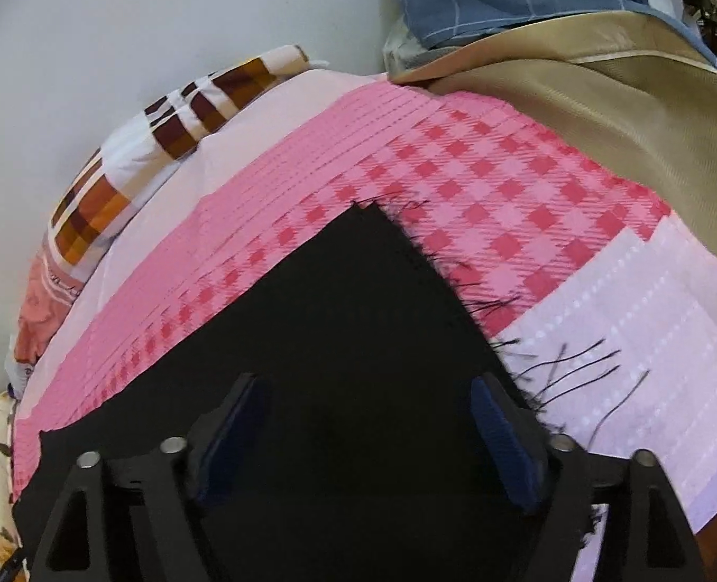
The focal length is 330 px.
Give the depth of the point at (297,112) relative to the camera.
Along the camera's viewing axis, the point at (297,112) is 33.3 cm out.
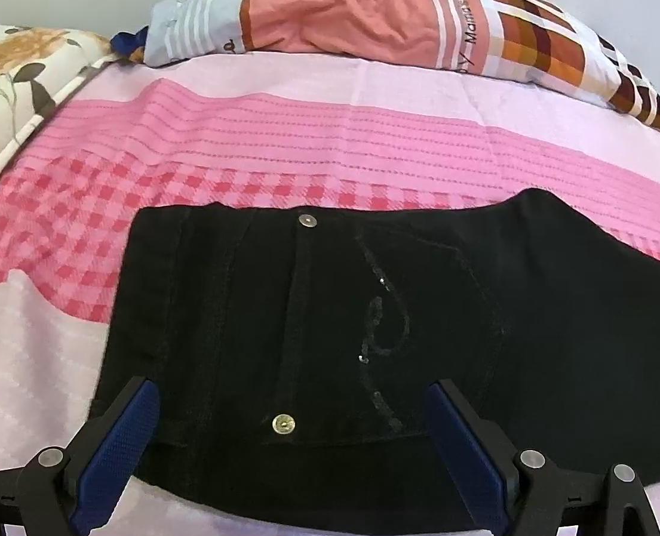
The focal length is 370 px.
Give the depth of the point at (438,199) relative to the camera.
Along the camera's viewing axis, the point at (438,199) is 29.7 cm out.
